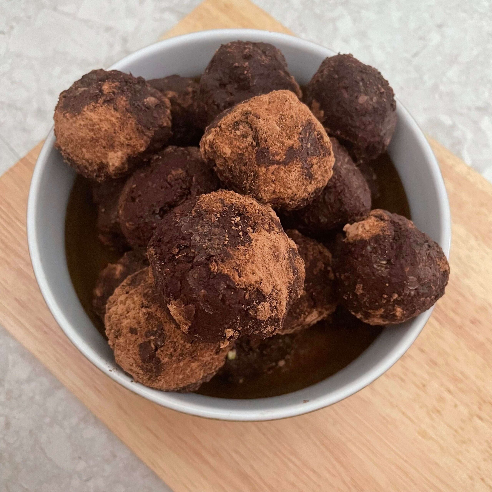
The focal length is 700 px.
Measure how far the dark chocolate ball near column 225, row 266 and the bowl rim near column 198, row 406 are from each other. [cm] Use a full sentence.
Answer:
The vector from the dark chocolate ball near column 225, row 266 to the bowl rim near column 198, row 406 has a length of 4.3 cm.
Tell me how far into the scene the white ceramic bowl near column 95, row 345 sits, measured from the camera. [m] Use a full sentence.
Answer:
Measured from the camera, the white ceramic bowl near column 95, row 345 is 0.204 m away.
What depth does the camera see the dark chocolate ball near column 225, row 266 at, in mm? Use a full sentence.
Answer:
The dark chocolate ball near column 225, row 266 has a depth from the camera of 178 mm.
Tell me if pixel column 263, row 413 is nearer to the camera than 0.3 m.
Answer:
Yes.
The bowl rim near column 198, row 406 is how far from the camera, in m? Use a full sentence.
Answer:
Looking through the camera, the bowl rim near column 198, row 406 is about 0.194 m away.
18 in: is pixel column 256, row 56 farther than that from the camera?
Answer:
No.
